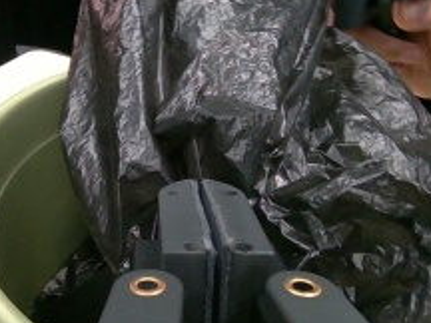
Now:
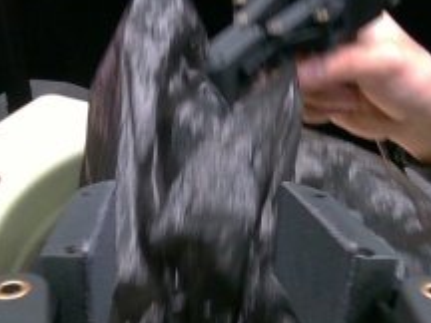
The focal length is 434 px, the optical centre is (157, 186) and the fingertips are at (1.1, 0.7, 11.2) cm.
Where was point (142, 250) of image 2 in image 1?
[152, 135]
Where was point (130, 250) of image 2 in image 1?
[140, 133]
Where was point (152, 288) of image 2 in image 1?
[165, 173]
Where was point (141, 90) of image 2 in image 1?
out of view
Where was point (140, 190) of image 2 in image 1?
[142, 77]
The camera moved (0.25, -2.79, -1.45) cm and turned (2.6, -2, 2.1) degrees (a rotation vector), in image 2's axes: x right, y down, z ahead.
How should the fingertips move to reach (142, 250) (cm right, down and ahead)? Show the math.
In image 1: (152, 135)
Lens distortion: small
Without the rotation = (152, 135) rotated by (-2.6, 2, -2.1) degrees = (166, 155)
Disparity in y = 155 - 250 = -95 px
Pixels from centre = 155 - 186 = -31 px
Depth = (focal length * move down - pixels from centre * move ahead) / disparity = (434 * (-2.79) - (-31) * (-1.45)) / (-95) = (-1210.86 - 44.95) / (-95) = -1255.81 / (-95) = 13.2 cm
Right of the camera = (x - centre x) * depth / focal length = (142 - 157) * 13.2 / 434 = -0.5 cm
Down from the camera = (y - centre y) * depth / focal length = (250 - 186) * 13.2 / 434 = 1.9 cm
From the fingertips = (right, down, depth) - fingertips = (-0.5, 1.9, 13.2) - (1.1, 0.7, 11.2) = (-1.6, 1.2, 2.0) cm
Is that point where the fingertips would close? no
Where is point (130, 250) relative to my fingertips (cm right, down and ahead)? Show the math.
In image 1: (140, 133)
Lens distortion: small
Without the rotation = (140, 133) rotated by (-2.6, 2, -2.1) degrees = (154, 153)
Disparity in y = 153 - 250 = -97 px
Pixels from centre = 153 - 186 = -33 px
Depth = (focal length * move down - pixels from centre * move ahead) / disparity = (434 * (-2.79) - (-33) * (-1.45)) / (-97) = (-1210.86 - 47.85) / (-97) = -1258.71 / (-97) = 13.0 cm
Right of the camera = (x - centre x) * depth / focal length = (130 - 157) * 13.0 / 434 = -0.8 cm
Down from the camera = (y - centre y) * depth / focal length = (250 - 186) * 13.0 / 434 = 1.9 cm
From the fingertips = (right, down, depth) - fingertips = (-0.8, 1.9, 13.0) - (1.1, 0.7, 11.2) = (-1.9, 1.2, 1.8) cm
Is that point where the fingertips would close? maybe
